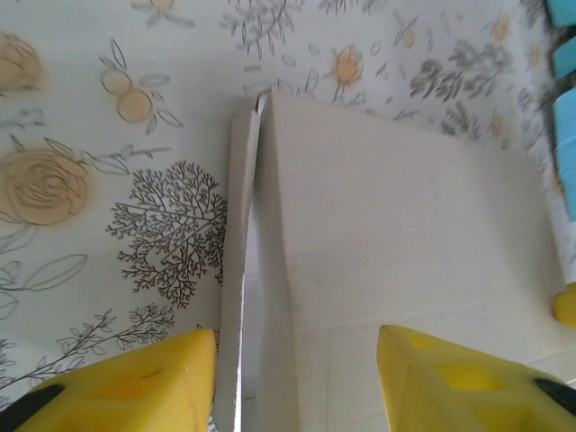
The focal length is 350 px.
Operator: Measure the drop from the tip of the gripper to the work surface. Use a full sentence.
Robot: The tool tip's height over the work surface is 2.8 inches.
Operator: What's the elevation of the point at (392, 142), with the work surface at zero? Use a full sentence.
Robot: The point at (392, 142) is 1.2 inches above the work surface.
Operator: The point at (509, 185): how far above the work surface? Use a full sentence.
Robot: Relative to the work surface, the height of the point at (509, 185) is 1.3 inches.
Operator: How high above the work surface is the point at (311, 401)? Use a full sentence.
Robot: The point at (311, 401) is 2.3 inches above the work surface.
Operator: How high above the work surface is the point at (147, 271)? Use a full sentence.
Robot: Relative to the work surface, the height of the point at (147, 271) is 0.0 inches.
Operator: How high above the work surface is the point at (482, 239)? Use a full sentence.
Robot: The point at (482, 239) is 1.7 inches above the work surface.
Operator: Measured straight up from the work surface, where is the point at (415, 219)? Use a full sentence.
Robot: Relative to the work surface, the height of the point at (415, 219) is 1.6 inches.
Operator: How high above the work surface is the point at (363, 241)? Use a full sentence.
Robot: Relative to the work surface, the height of the point at (363, 241) is 1.7 inches.
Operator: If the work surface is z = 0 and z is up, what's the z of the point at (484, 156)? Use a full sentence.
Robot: Measured up from the work surface, the point at (484, 156) is at 1.1 inches.
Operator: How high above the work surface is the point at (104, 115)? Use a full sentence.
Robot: The point at (104, 115) is 0.0 inches above the work surface.
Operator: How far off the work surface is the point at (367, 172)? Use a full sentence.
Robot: Relative to the work surface, the height of the point at (367, 172) is 1.4 inches.
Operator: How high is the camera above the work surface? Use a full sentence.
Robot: The lens's height over the work surface is 5.8 inches.
